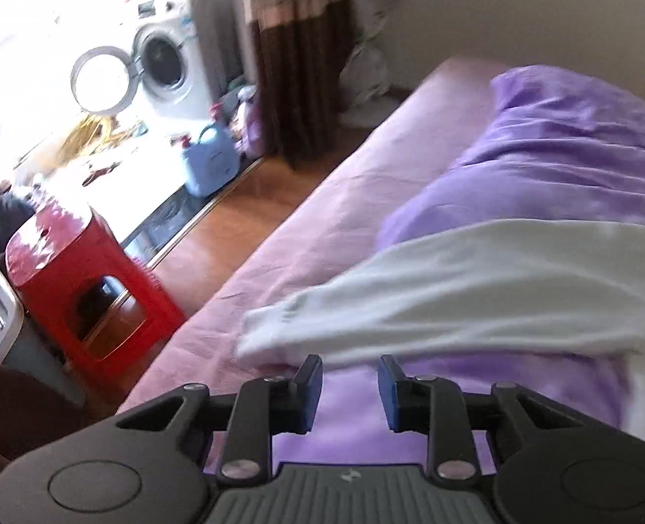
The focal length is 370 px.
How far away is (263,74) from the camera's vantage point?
1.21 m

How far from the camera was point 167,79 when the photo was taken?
1.62 metres

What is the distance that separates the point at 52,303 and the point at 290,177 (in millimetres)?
968

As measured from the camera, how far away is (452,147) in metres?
0.67

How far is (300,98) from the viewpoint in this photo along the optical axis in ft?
4.36

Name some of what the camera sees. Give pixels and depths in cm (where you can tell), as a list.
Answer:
- blue detergent jug (211, 159): 135.7 cm
- washing machine (166, 61): 153.5 cm
- red plastic stool (83, 287)
- brown curtain (293, 46): 116.1 cm

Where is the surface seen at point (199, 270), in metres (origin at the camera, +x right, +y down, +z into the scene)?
(-0.392, 0.026, 1.136)

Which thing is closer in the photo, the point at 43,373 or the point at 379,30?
the point at 43,373

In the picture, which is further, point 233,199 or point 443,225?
point 233,199

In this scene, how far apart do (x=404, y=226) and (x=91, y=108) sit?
211.9 centimetres

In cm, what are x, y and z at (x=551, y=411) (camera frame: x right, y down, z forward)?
(5.7, 3.7, 7.3)

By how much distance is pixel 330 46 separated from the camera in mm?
1334

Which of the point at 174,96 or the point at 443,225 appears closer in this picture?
the point at 443,225

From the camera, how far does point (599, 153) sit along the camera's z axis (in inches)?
18.62

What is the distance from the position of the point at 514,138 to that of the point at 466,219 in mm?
281

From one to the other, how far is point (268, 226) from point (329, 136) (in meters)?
0.51

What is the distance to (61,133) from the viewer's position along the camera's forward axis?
1.79 m

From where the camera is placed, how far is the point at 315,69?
1257mm
